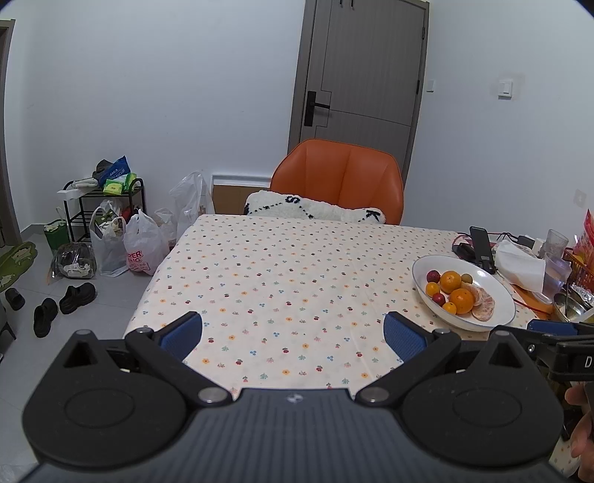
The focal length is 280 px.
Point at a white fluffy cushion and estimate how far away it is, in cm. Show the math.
Pixel: (316, 206)
Opposite edges: (245, 202), (381, 211)
Size in the image = sqrt((381 - 245)^2 + (211 - 202)^2) = 136 px
Real size ≈ 45.7 cm
Depth = focal length * real size / size in the image = 280 * 45.7 / 136 = 94.1 cm
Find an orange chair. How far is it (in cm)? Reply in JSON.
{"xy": [342, 175], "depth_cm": 97.1}
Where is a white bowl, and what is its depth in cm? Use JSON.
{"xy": [494, 282], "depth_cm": 41.7}
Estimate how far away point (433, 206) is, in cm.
154.6
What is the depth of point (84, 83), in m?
1.258
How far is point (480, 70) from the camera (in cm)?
96.8
